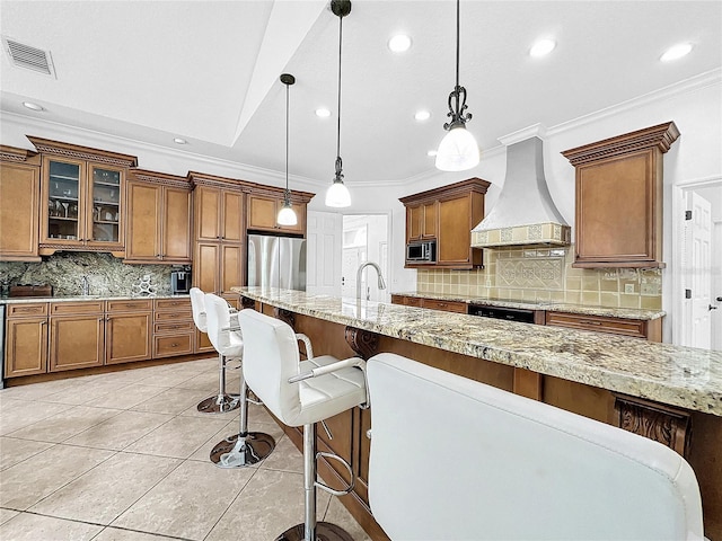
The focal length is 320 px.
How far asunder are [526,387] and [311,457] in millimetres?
956

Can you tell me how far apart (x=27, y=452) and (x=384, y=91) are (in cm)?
376

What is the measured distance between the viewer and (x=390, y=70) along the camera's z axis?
8.30 feet

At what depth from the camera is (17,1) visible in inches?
98.1

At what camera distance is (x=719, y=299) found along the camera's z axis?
369 centimetres

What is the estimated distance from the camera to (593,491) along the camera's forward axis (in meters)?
0.37

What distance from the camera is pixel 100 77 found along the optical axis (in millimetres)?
3148

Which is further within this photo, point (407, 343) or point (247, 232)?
point (247, 232)

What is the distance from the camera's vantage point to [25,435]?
7.48 ft

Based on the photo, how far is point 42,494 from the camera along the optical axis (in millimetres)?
1707

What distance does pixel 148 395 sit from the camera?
3.01 meters

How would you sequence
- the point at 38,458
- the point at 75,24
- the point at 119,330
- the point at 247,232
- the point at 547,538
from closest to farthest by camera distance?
1. the point at 547,538
2. the point at 38,458
3. the point at 75,24
4. the point at 119,330
5. the point at 247,232

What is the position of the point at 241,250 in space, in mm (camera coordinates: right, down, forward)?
(-1643, -273, 4363)

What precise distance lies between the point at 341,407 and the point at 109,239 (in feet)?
12.8

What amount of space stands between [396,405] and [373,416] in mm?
119

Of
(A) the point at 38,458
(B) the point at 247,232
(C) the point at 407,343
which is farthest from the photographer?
(B) the point at 247,232

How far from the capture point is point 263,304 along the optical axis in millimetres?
2936

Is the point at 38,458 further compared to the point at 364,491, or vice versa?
the point at 38,458

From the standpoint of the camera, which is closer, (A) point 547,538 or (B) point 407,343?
(A) point 547,538

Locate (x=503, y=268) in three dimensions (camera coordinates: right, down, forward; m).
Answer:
(1.78, -0.02, 3.95)

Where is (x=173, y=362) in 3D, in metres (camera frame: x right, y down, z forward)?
(-2.39, 1.17, 4.02)

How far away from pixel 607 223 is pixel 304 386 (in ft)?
10.1

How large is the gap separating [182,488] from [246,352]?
3.39 feet
